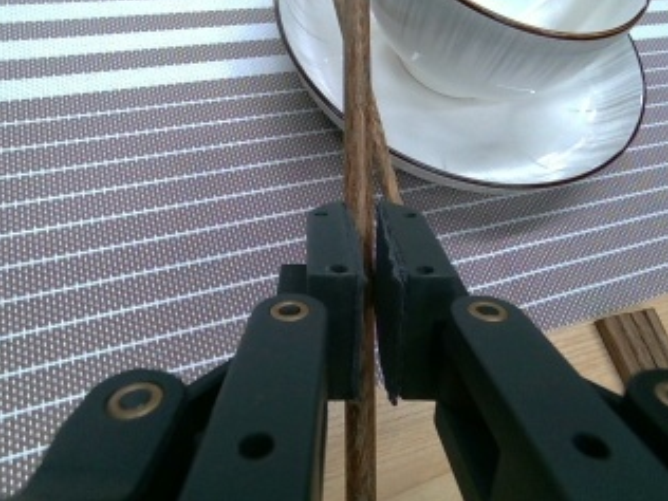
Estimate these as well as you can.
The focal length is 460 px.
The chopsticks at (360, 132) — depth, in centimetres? ~11.4 centimetres.
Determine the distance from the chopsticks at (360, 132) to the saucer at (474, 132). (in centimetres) ~12.4 centimetres.
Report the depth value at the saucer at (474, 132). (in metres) ~0.219 metres.
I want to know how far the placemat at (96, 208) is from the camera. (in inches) ~6.9 inches.
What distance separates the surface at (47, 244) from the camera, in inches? ~6.6 inches.
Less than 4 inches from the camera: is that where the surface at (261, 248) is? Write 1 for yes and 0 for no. 0
